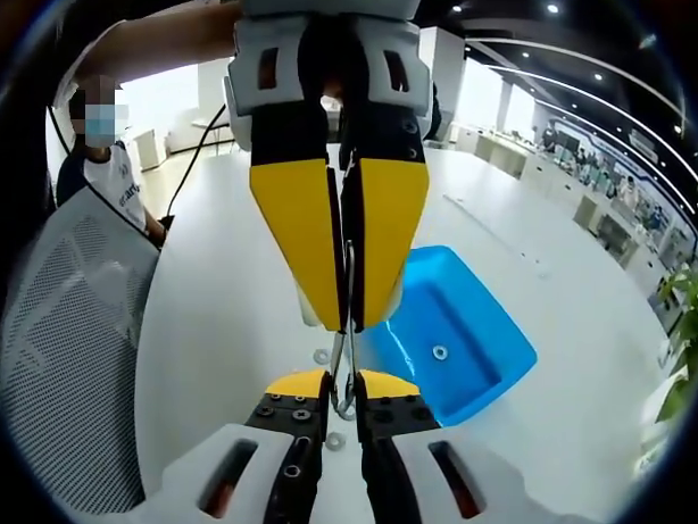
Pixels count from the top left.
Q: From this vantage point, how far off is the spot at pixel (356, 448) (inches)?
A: 5.6
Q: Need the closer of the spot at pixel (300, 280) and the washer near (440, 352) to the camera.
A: spot at pixel (300, 280)
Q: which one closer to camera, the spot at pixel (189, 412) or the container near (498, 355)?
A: spot at pixel (189, 412)
